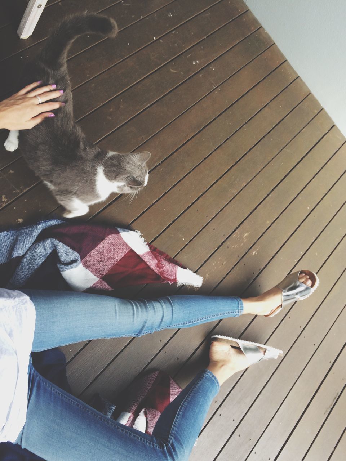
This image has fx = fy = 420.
- viewer distance to the silver sandal located at <250, 348>: 1.4m
